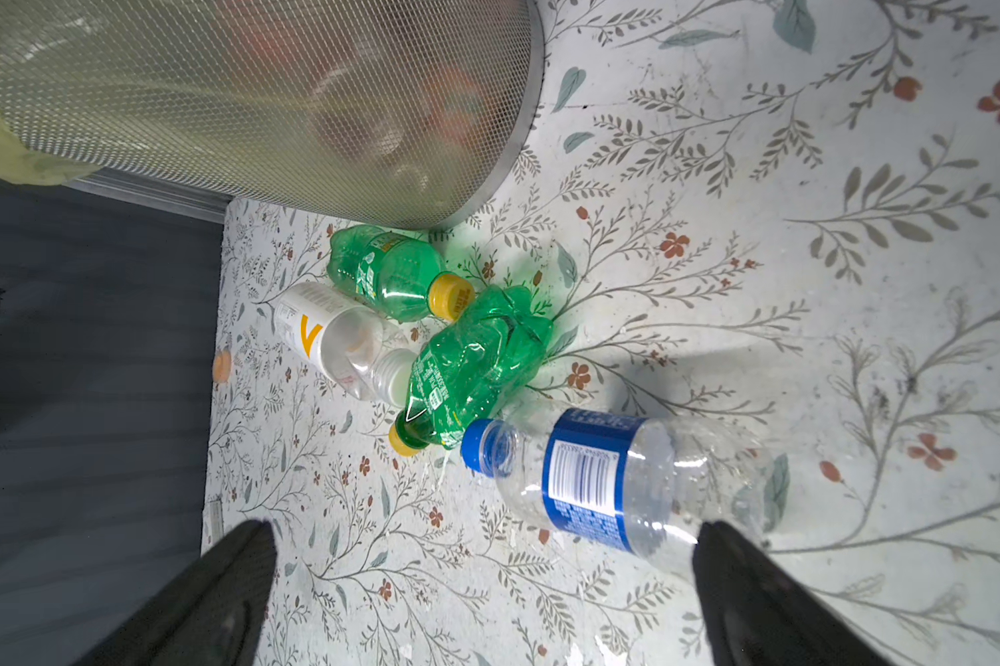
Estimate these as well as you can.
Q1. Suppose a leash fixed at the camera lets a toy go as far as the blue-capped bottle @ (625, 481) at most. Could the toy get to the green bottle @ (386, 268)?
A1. no

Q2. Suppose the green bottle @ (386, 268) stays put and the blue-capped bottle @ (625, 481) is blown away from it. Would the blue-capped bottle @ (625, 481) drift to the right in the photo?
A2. yes

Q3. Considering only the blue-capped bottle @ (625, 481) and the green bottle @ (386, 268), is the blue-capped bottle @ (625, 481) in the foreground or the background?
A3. the foreground

